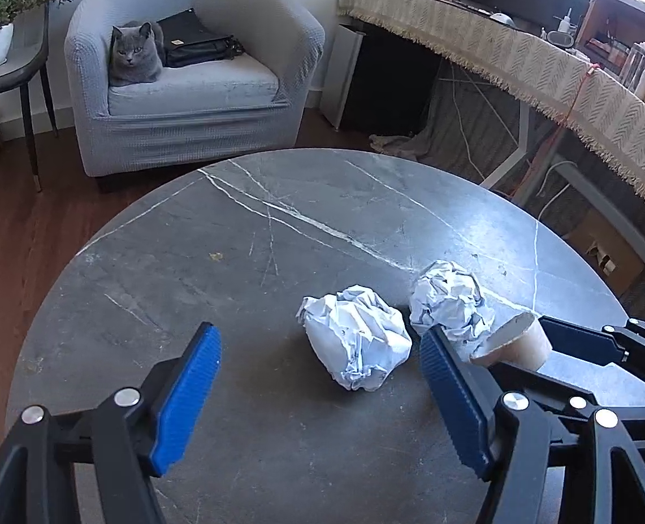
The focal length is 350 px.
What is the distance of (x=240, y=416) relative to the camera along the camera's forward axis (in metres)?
0.146

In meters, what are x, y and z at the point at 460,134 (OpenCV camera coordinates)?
(0.642, -0.582, 1.441)

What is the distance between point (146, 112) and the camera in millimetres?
750

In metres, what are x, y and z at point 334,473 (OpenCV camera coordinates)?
(0.006, 0.096, 0.136)

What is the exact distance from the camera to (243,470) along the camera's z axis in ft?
0.423

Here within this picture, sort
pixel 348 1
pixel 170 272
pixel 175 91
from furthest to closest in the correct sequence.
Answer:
pixel 348 1 → pixel 175 91 → pixel 170 272

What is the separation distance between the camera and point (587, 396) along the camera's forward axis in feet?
0.316

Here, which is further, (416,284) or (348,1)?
(348,1)

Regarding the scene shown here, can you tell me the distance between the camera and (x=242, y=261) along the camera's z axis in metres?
0.208

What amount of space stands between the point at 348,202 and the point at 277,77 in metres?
0.798

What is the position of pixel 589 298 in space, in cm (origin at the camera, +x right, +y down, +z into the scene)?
(25.4, 4.0, 25.8)

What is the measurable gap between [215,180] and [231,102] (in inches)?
28.21

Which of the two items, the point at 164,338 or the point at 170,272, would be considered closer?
the point at 164,338

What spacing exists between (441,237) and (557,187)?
99.5 centimetres

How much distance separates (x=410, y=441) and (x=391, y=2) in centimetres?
141.0

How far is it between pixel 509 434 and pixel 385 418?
0.102 metres

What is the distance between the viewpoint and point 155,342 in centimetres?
16.0

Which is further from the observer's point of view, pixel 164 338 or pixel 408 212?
pixel 408 212

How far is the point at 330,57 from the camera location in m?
1.404

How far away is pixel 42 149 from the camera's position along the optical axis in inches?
39.98

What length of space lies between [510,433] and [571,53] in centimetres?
95.6

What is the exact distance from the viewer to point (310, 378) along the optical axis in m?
0.167

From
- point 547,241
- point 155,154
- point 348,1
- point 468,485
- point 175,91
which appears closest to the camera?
point 468,485
